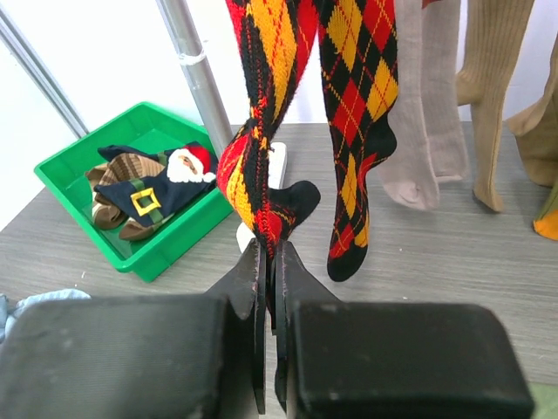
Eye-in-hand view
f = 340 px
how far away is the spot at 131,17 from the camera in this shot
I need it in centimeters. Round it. 58 centimeters
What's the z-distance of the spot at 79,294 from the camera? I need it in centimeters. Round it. 43 centimeters
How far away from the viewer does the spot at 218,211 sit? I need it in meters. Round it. 0.49 meters
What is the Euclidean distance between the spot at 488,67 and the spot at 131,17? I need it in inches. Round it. 22 inches
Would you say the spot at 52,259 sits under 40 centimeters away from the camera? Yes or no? no
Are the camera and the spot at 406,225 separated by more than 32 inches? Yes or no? no
